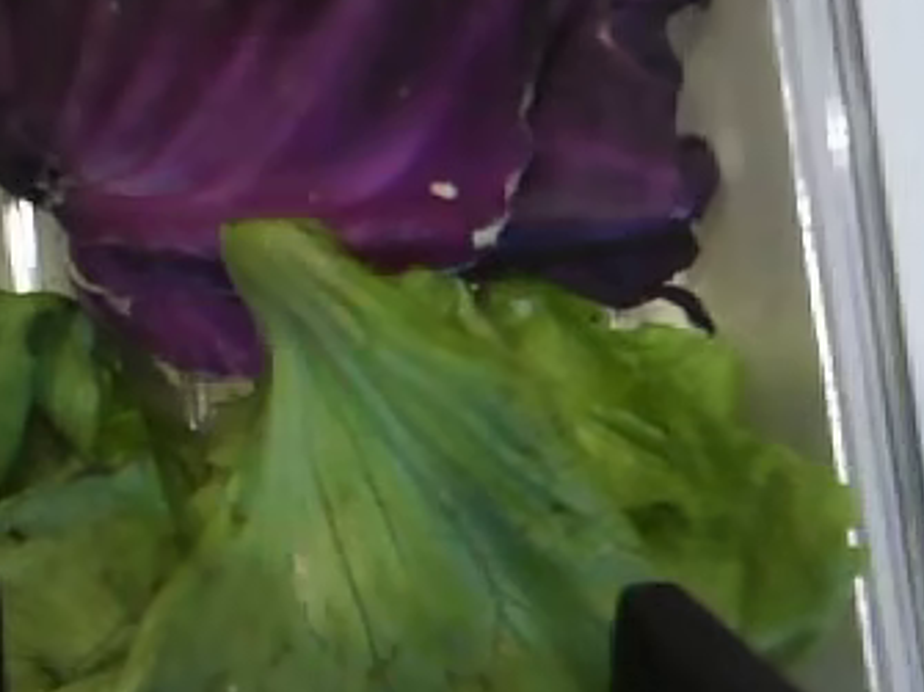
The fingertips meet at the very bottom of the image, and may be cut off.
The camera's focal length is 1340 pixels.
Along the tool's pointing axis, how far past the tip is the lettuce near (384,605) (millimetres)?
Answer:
It's 48 millimetres.
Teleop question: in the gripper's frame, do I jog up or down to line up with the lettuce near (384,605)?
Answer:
Shift down.
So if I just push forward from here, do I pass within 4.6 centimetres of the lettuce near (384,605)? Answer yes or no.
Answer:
Yes.
